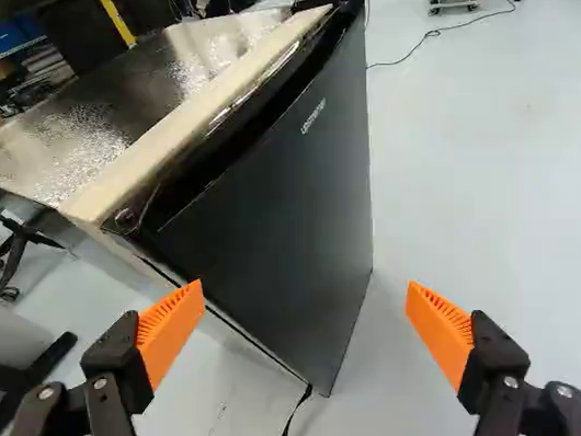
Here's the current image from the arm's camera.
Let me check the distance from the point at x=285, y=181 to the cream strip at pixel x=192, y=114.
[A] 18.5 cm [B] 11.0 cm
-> B
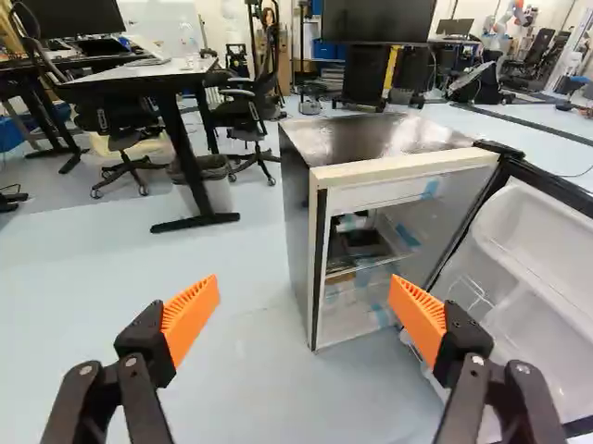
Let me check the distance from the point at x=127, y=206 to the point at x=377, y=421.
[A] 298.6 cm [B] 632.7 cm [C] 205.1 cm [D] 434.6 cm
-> C
